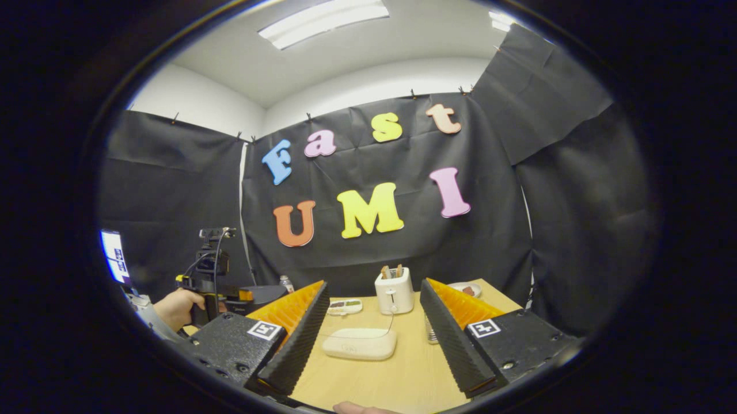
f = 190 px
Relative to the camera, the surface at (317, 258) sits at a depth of 102 cm.
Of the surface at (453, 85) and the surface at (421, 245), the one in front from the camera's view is the surface at (421, 245).
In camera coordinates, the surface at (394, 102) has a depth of 116 cm.
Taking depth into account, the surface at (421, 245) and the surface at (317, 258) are 60 cm apart.
